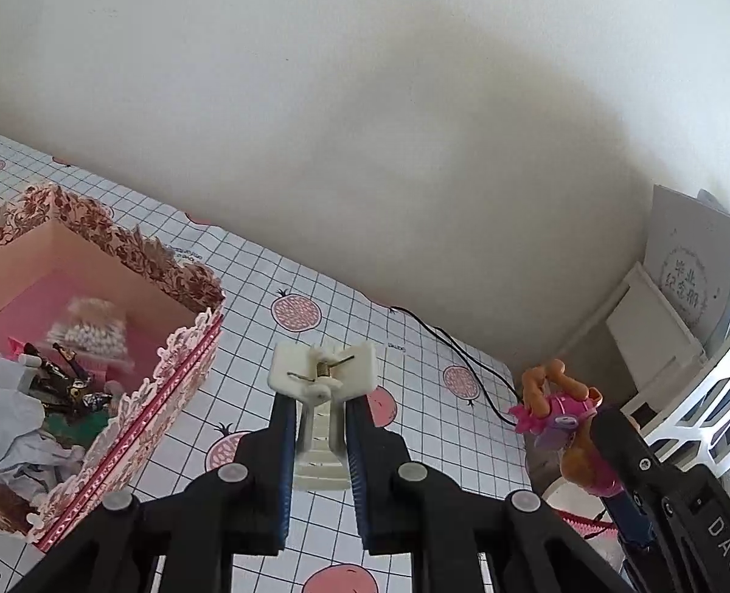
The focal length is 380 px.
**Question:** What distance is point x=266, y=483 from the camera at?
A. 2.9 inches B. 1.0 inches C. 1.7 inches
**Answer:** A

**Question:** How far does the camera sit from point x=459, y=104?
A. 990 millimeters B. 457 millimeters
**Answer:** B

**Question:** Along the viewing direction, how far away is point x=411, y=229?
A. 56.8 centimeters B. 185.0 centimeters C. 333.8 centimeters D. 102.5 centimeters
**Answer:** A

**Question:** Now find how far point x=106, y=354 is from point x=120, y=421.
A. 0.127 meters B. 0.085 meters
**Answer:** A

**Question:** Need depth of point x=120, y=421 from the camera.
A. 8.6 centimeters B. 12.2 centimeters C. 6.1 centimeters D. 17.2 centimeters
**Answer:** D

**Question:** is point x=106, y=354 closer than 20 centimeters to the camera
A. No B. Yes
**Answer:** A

